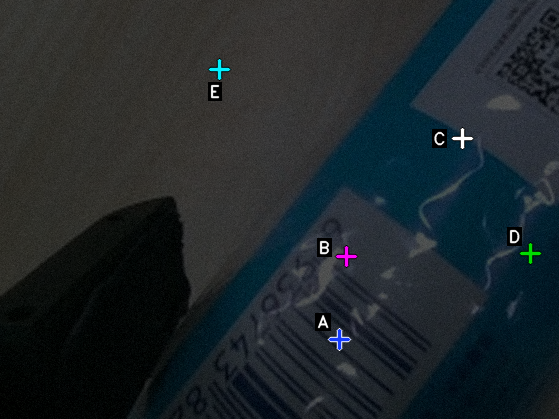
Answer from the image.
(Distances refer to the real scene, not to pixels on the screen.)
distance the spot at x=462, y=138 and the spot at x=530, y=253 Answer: 1.9 cm
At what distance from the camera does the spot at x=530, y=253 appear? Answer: 6.9 cm
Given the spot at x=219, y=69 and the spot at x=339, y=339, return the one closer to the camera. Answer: The spot at x=339, y=339
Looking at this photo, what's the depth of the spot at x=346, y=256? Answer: 7.3 cm
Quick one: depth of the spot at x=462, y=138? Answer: 7.2 cm
